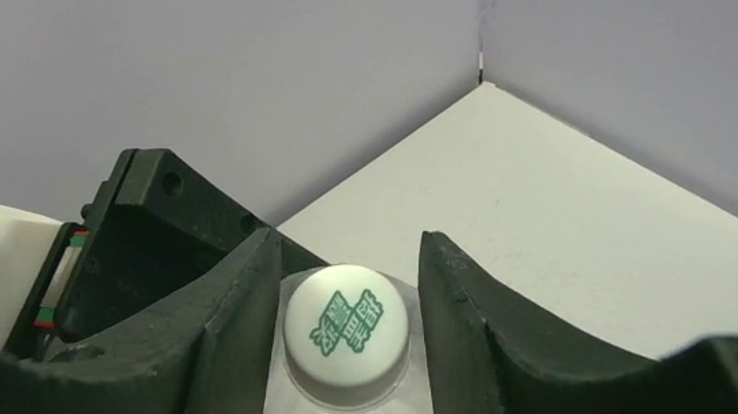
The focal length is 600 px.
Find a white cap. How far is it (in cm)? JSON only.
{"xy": [344, 323], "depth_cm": 13.3}
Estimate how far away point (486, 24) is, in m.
0.929
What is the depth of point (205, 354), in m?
0.075
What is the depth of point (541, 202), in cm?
81.8
